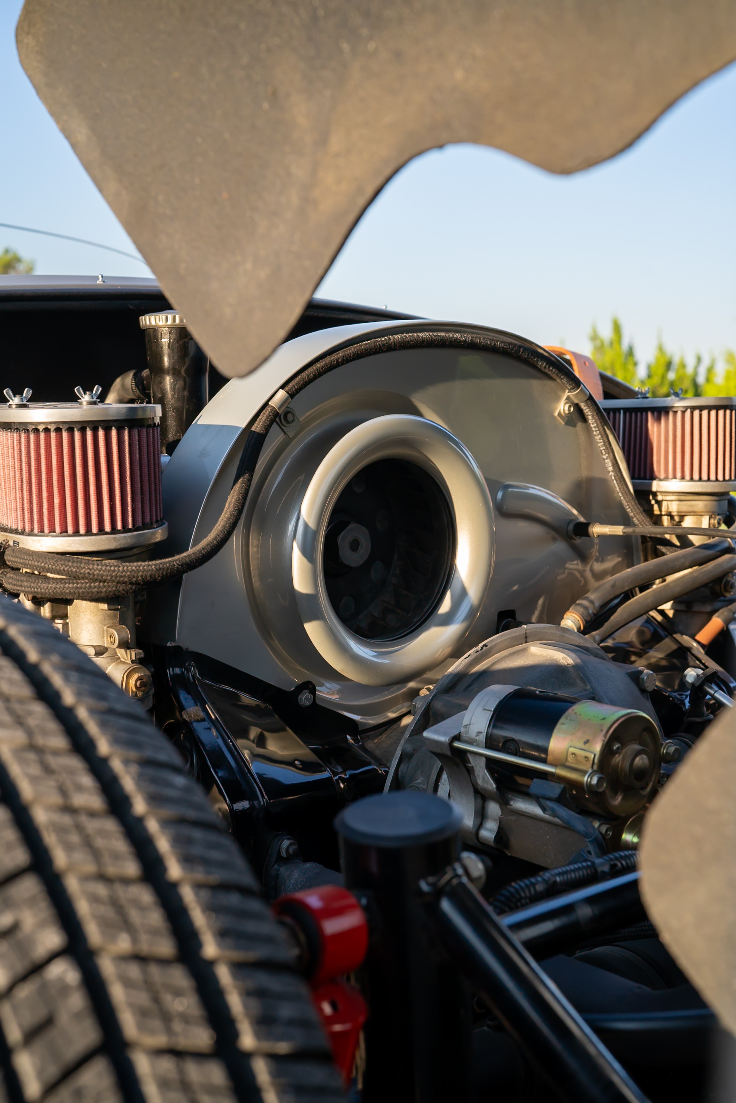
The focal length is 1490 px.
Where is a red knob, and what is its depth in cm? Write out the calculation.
Location: (328, 930)
Opposite edges: (308, 889), (348, 972)
Apparent span = √((348 − 308)² + (972 − 889)²) = 92 px
Actual span ≈ 4.5 cm
Distance from the camera = focal length × actual span ÷ apparent span = 1490 × 4.5 ÷ 92 = 72.9 cm
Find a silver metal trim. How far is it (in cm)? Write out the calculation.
Location: (464, 570)
Opposite edges: (375, 685), (415, 416)
Apparent span = √((415 − 375)² + (685 − 416)²) = 272 px
Actual span ≈ 23.2 cm
Distance from the camera = focal length × actual span ÷ apparent span = 1490 × 23.2 ÷ 272 = 127.1 cm
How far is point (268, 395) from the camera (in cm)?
123.4
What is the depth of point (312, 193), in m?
0.678
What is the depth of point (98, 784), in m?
0.734
